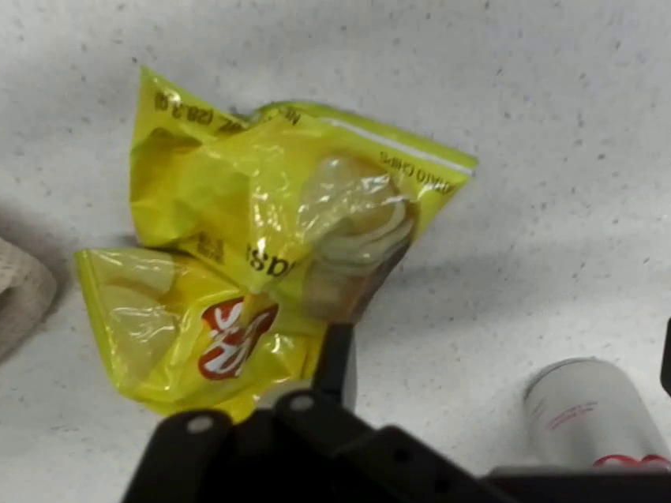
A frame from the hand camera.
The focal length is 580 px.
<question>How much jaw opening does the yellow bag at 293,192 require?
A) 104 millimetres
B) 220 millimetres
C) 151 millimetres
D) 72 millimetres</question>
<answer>D</answer>
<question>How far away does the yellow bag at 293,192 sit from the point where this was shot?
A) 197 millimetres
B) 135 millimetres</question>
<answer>A</answer>
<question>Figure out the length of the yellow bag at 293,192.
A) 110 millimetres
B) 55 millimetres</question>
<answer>A</answer>
